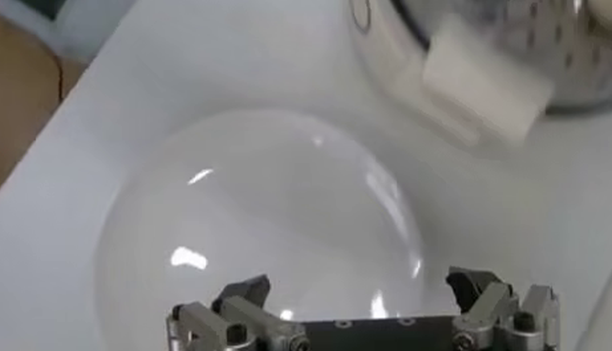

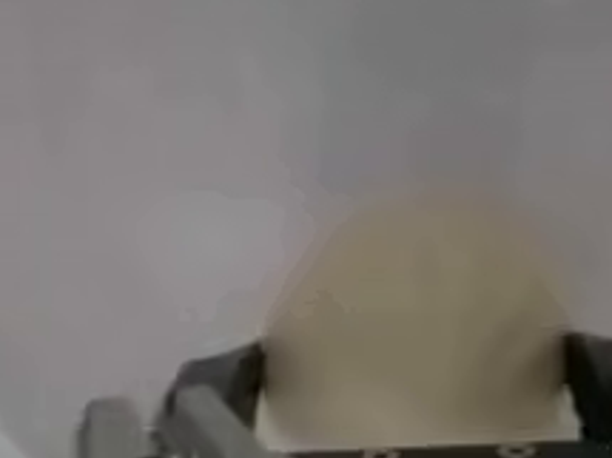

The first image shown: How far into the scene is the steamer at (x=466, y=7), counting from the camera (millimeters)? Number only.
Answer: 261
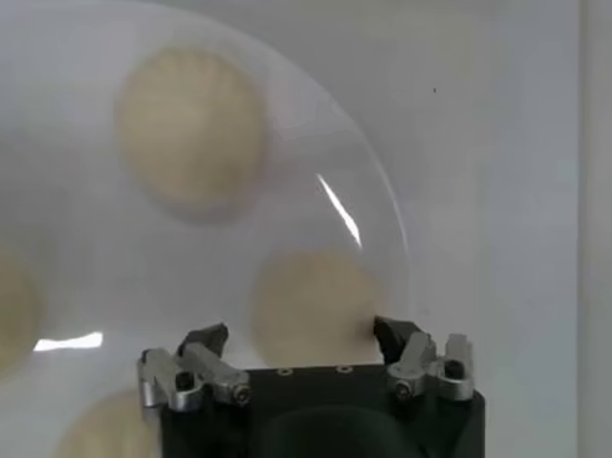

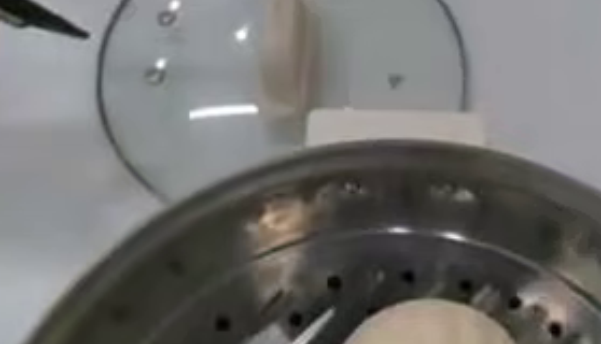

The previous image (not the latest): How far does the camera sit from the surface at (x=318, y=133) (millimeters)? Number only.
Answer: 255
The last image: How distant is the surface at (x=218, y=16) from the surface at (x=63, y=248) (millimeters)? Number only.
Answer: 216
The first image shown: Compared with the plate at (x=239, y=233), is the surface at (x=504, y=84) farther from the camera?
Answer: Nope.
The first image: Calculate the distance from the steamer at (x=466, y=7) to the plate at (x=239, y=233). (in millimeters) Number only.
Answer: 290
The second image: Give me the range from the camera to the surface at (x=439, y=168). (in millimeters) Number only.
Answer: 246
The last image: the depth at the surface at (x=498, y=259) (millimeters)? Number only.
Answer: 301
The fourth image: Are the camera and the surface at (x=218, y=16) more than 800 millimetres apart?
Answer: Nope.
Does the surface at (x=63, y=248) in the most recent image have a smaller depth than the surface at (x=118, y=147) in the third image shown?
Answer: Nope.
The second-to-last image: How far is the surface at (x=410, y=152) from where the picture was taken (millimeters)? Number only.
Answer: 295
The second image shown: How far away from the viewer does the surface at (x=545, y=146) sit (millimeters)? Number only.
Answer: 244
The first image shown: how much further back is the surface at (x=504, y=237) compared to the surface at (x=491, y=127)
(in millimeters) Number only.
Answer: 185
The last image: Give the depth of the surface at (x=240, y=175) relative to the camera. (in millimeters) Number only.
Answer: 288
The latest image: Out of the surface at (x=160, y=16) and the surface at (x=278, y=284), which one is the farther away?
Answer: surface at (x=160, y=16)
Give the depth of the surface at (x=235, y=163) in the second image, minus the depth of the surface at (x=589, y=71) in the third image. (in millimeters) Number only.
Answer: -111
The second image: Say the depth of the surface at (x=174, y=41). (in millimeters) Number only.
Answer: 239
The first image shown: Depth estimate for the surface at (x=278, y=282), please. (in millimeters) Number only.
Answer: 440
